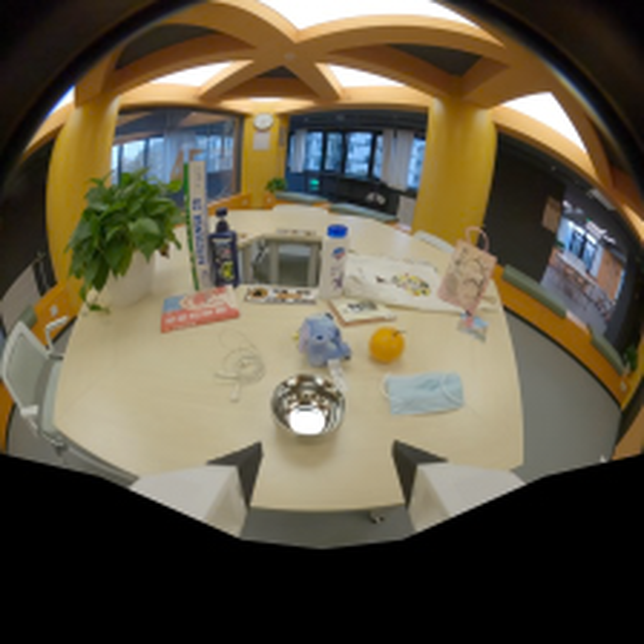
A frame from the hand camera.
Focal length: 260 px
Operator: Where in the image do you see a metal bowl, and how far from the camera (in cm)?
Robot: (309, 406), 38.9 cm
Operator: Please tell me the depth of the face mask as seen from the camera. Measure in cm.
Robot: 44.0 cm
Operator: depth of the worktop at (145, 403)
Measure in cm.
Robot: 36.7 cm
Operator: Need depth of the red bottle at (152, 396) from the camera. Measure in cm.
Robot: not in view
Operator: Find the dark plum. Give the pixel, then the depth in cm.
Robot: can't see any dark plum
